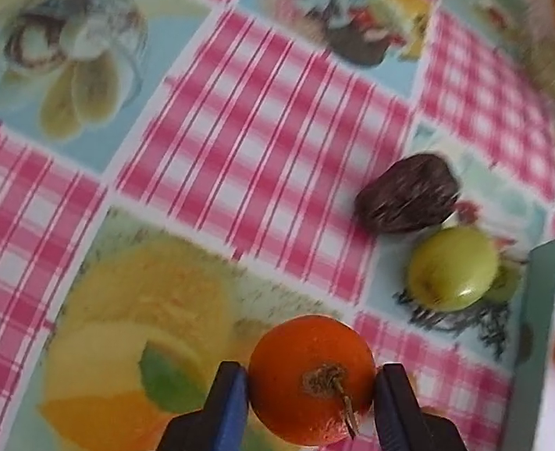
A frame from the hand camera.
the point at (485,386) depth	9.0 inches
est. distance the point at (241,355) to the point at (71,282)	3.0 inches
spatial distance the point at (34,226) to the point at (506,63)	13.5 inches
range to the point at (71,282)	6.9 inches
point-to-point distance the point at (492,192)–the point at (485,386)	4.6 inches
further back: the point at (506,63) or the point at (34,226)	the point at (506,63)
closer to camera (the point at (492,192) vs the point at (76,351))	the point at (76,351)
the point at (241,355) z distance from camera	7.5 inches
